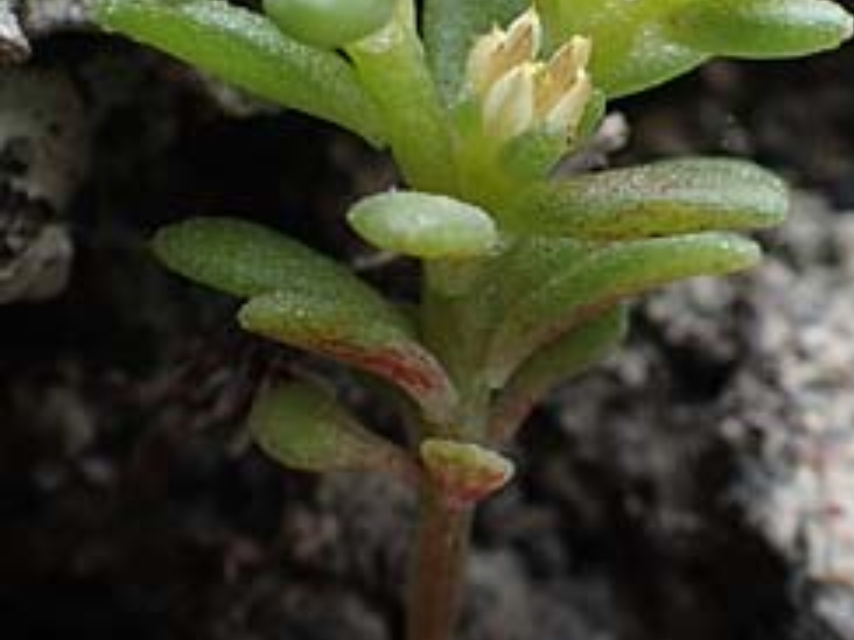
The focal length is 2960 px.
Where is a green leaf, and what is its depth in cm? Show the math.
Pixel: (306, 302)
Edges: (173, 225), (449, 386)
Apparent size = √((449 − 173)² + (386 − 225)²) = 320 px
Real size ≈ 1.1 cm
Depth = focal length × real size / apparent size = 2960 × 1.1 / 320 = 10.2 cm
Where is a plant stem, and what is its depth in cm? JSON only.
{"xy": [435, 599], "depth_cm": 11.5}
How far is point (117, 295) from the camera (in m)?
0.123
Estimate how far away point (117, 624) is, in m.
0.127
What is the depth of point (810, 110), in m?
0.136
